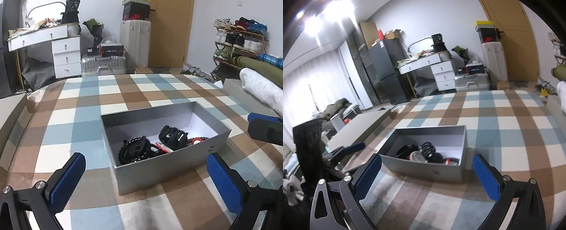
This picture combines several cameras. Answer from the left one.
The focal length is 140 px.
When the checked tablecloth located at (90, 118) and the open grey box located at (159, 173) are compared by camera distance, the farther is the checked tablecloth.
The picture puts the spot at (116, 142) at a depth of 233 mm.
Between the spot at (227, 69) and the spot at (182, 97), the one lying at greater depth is the spot at (227, 69).
